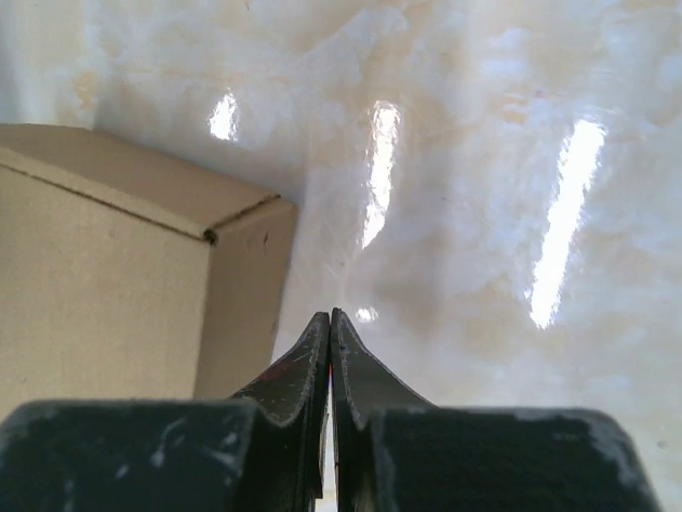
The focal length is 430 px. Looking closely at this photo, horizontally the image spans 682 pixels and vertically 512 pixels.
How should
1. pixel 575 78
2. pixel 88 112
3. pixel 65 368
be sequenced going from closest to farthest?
pixel 575 78 → pixel 65 368 → pixel 88 112

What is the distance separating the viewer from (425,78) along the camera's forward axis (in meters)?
0.139

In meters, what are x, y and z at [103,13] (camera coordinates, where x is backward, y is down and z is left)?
(-0.162, -0.093, 0.091)

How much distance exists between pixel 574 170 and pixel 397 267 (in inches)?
2.66

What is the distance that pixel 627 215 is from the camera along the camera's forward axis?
0.135 meters

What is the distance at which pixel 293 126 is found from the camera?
0.509 feet

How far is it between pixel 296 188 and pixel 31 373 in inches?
4.76

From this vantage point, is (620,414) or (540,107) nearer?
(540,107)

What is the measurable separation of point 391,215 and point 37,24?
163 mm

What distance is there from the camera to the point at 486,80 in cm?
13.4

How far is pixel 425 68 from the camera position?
0.138m

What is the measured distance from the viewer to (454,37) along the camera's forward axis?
0.133 metres

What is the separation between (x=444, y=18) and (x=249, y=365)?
0.142 meters

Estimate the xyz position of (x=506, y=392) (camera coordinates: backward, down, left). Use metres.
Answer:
(-0.165, 0.053, -0.065)

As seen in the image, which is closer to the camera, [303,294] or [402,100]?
[402,100]

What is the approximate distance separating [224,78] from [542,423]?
158 millimetres

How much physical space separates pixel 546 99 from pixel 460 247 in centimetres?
5.4

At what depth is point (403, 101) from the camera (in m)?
0.142

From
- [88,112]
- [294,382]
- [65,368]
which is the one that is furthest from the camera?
[88,112]

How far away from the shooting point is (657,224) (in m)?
0.133

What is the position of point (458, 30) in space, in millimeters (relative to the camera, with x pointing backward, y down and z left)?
(-132, -70, -37)

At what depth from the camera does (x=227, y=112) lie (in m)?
0.160

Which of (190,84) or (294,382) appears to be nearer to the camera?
(294,382)
